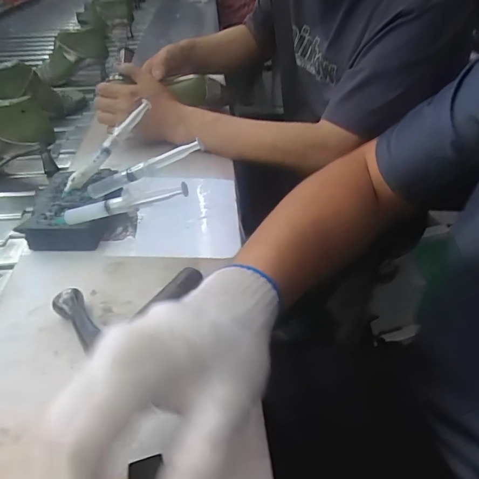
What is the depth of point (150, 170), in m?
0.47
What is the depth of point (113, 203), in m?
0.43
